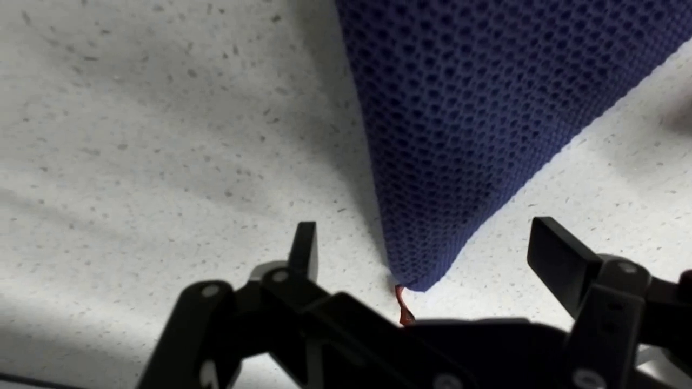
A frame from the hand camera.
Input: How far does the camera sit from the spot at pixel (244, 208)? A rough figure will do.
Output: 18 centimetres.
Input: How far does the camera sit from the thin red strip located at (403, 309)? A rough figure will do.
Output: 24 centimetres.
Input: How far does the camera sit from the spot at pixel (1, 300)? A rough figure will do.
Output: 21 centimetres.
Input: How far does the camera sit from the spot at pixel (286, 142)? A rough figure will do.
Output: 16 centimetres.
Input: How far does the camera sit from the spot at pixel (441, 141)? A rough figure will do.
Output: 14 centimetres.
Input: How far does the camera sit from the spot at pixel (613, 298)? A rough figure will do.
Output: 9 centimetres.
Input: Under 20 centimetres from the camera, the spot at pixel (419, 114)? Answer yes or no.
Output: Yes.
